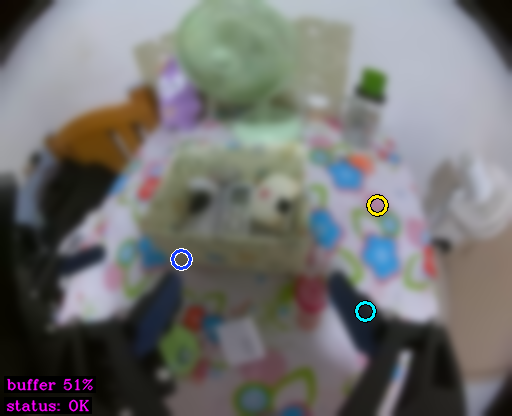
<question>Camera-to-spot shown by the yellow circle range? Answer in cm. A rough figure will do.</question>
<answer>The spot shown by the yellow circle sits about 31 centimetres away.</answer>
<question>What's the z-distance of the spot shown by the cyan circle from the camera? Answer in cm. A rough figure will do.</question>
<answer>Close to 7 centimetres.</answer>
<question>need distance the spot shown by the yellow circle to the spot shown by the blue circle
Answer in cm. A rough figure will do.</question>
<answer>Around 35 centimetres, point to point.</answer>
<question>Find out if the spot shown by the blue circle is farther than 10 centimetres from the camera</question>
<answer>yes</answer>
